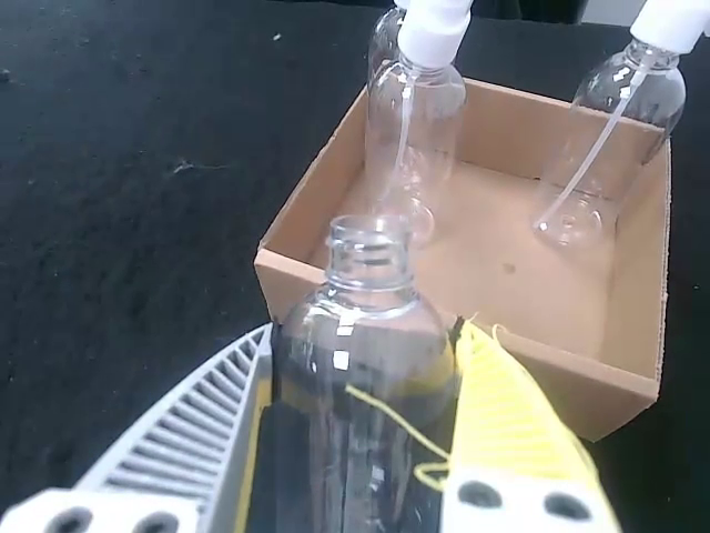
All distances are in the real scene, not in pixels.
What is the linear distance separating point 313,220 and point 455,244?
84mm

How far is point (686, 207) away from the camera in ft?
1.003

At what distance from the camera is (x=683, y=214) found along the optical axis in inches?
11.88

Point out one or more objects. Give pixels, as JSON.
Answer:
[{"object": "clear bottle", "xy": [361, 333]}]

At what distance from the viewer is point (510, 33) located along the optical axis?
16.90 inches

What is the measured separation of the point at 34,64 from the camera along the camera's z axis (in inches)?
16.12

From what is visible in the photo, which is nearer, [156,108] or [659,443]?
[659,443]

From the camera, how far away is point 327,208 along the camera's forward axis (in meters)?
0.276

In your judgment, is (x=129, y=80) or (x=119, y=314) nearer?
(x=119, y=314)

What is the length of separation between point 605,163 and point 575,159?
0.042ft

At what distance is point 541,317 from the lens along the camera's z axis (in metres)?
0.255

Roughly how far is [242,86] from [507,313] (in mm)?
260

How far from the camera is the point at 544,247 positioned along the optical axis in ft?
0.929

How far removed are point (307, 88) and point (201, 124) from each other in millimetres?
86

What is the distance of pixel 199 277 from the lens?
27.6 cm

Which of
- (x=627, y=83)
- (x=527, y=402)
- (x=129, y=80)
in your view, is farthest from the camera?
(x=129, y=80)

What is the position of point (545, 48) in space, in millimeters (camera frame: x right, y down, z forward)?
(167, -173, 414)

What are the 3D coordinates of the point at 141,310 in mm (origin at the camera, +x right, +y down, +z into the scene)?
(-104, 26, 264)
